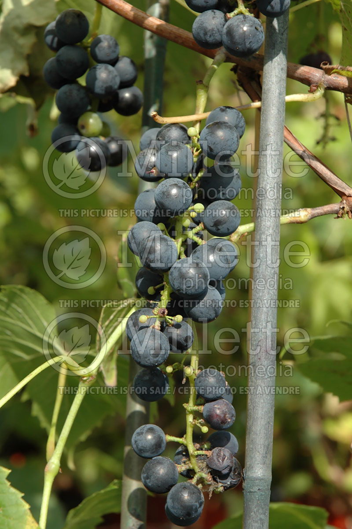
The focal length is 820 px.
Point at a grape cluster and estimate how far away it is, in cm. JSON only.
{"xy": [186, 293], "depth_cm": 29.1}
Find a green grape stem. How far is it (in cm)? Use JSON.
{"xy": [206, 85], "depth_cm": 31.3}
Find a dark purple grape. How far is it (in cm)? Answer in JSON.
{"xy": [218, 257], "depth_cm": 30.3}
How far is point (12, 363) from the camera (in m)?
0.456
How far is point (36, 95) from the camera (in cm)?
44.0
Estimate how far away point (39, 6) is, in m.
0.416
